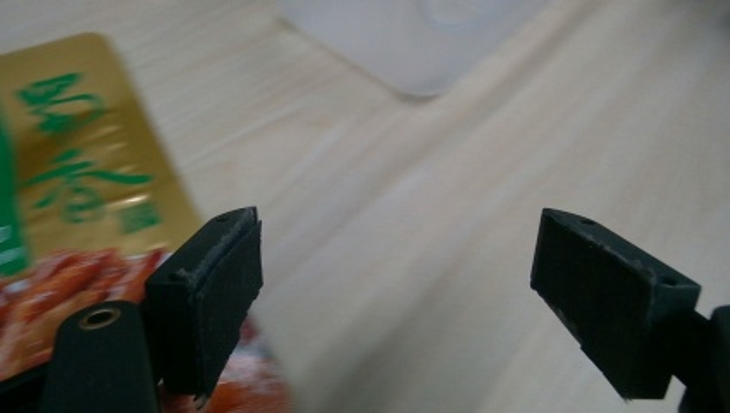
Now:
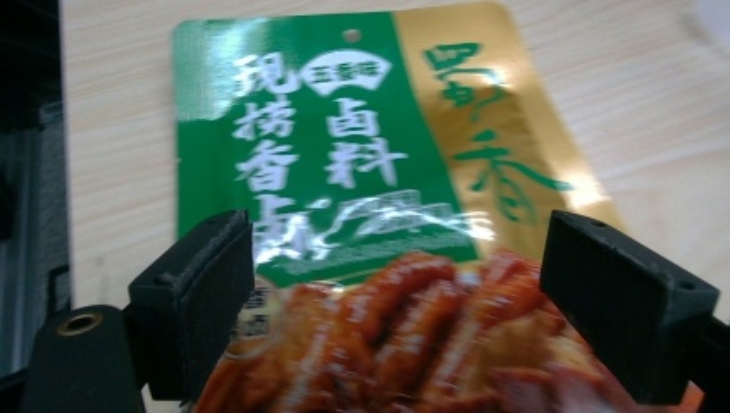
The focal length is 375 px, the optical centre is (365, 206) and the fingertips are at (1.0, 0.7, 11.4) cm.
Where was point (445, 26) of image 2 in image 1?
[41, 64]
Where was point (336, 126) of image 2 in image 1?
out of view
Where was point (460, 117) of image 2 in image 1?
[48, 144]
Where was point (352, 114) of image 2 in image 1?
out of view
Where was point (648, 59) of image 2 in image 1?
[246, 53]
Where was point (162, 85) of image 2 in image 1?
out of view
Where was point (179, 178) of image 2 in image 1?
out of view
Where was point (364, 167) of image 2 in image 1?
out of view
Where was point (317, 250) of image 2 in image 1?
out of view
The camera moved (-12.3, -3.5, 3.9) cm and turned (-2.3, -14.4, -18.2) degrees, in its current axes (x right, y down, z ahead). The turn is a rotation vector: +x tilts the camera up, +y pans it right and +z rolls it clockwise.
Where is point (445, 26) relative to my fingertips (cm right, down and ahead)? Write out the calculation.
Same point in image 1: (41, 64)
Lens distortion: small
With the camera's turn undone = (41, 64) rotated by (2.3, 14.4, 18.2) degrees = (225, -1)
Disparity in x = 225 − 445 = -220 px
Pixels from centre = 225 − 365 = -140 px
Depth = (focal length × move right − pixels from centre × move ahead) / disparity = (375 × (-12.3) − (-140) × 3.9) / (-220) = (-4612.5 − (-546)) / (-220) = -4066.5 / (-220) = 18.5 cm
Right of the camera = (x − centre x) × depth / focal length = (445 − 365) × 18.5 / 375 = 3.9 cm
Down from the camera = (y − centre y) × depth / focal length = (26 − 206) × 18.5 / 375 = -8.9 cm
Offset = (right, down, depth) − fingertips = (3.9, -8.9, 18.5) − (1.0, 0.7, 11.4) = (2.9, -9.6, 7.1) cm
If I closed now, would that point be between the fingertips? no
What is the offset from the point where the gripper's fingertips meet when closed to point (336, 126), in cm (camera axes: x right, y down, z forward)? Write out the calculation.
Same point in image 1: out of view, so can't triangulate
Depth ≈ 15.5 cm
Right of the camera = (x − centre x) × depth / focal length = (336 − 365) × 15.5 / 375 = -1.2 cm
Down from the camera = (y − centre y) × depth / focal length = (126 − 206) × 15.5 / 375 = -3.3 cm
Offset = (right, down, depth) − fingertips = (-1.2, -3.3, 15.5) − (1.0, 0.7, 11.4) = (-2.2, -4.0, 4.1) cm
If I closed now, would that point be between the fingertips? no
